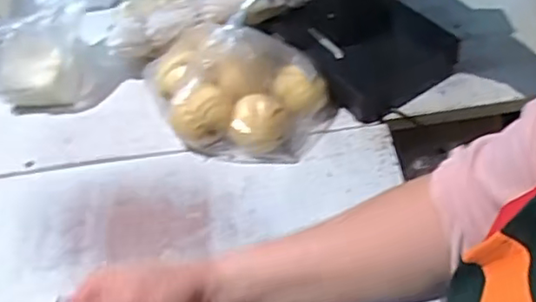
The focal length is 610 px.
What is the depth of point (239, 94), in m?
0.82
